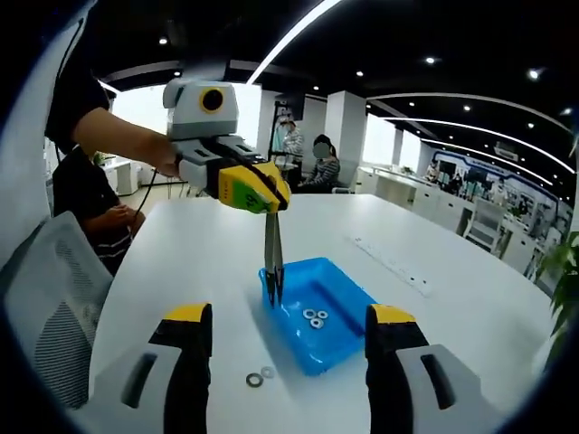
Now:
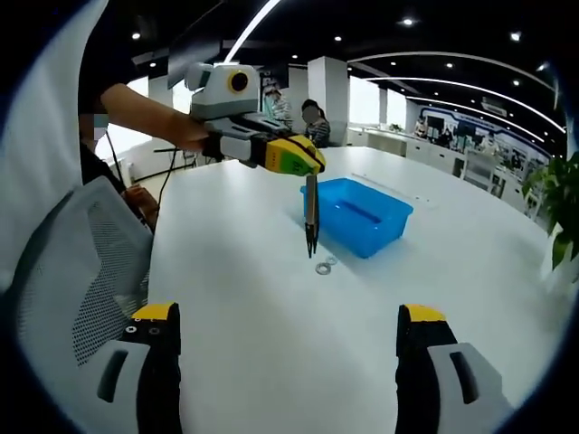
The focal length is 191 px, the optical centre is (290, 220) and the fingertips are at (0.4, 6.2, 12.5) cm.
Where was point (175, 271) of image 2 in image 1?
[120, 330]
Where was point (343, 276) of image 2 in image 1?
[275, 394]
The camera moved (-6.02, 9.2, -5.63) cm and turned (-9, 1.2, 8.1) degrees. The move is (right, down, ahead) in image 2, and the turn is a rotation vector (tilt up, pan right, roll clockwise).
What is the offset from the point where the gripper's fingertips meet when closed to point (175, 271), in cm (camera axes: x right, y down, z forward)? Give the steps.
Match in image 1: (120, 330)
Lens distortion: too large to triangulate
Depth by eye ≈ 22.4 cm
Right of the camera ≈ -16.0 cm
Down from the camera ≈ 7.1 cm
From the fingertips = (right, down, depth) - fingertips = (-16.0, 7.1, 22.4) - (0.4, 6.2, 12.5) = (-16.4, 0.9, 9.9) cm
Between the fingers? no
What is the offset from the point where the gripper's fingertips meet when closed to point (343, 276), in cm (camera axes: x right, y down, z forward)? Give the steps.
Match in image 1: (275, 394)
Lens distortion: too large to triangulate
Depth by eye ≈ 22.1 cm
Right of the camera ≈ 6.5 cm
Down from the camera ≈ 6.8 cm
From the fingertips = (right, down, depth) - fingertips = (6.5, 6.8, 22.1) - (0.4, 6.2, 12.5) = (6.1, 0.6, 9.6) cm
Between the fingers? no
